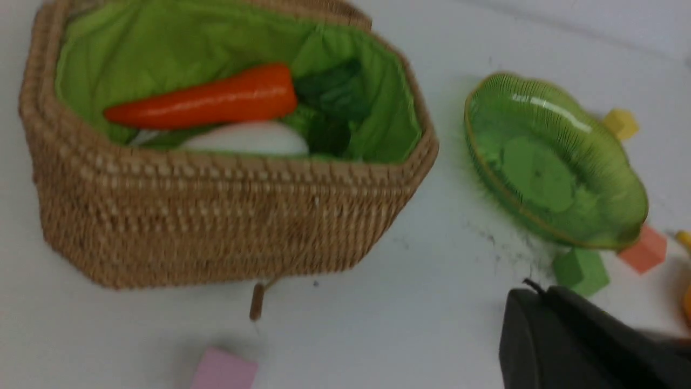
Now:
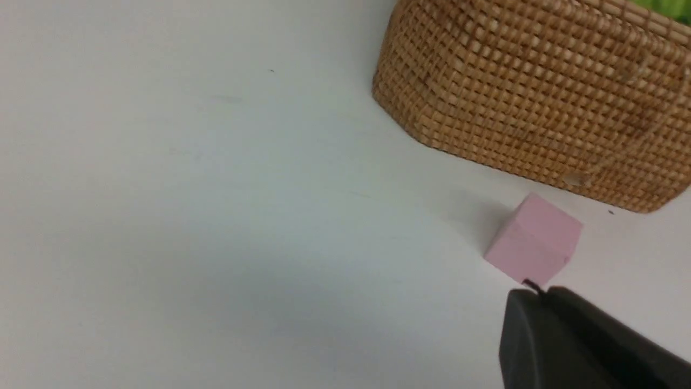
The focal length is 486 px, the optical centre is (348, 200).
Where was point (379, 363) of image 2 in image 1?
out of view
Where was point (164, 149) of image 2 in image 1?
out of view
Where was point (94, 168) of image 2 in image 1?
out of view
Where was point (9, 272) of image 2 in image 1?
out of view
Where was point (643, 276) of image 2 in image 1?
[339, 349]
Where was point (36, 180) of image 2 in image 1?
out of view
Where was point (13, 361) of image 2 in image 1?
out of view
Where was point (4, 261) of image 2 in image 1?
out of view
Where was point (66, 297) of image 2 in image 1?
out of view
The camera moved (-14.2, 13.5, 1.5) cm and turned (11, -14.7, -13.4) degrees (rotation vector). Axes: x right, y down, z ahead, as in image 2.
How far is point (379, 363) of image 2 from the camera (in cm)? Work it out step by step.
Match in image 1: out of view, so can't triangulate
Depth by eye: about 21.5 cm
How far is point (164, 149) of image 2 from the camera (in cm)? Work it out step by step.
Match in image 1: out of view, so can't triangulate
Depth by eye: about 26.0 cm
